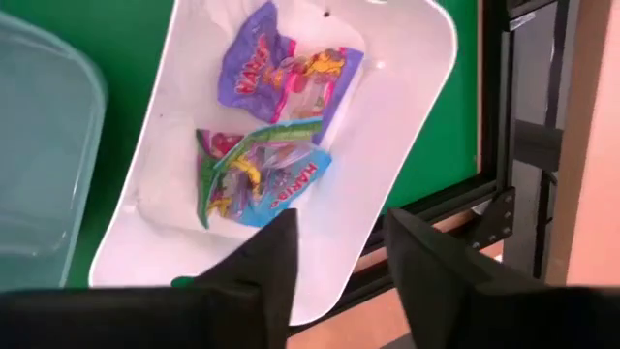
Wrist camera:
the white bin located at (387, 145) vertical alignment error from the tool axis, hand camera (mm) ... up 5
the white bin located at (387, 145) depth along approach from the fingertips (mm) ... 88
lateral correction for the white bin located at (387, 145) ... right
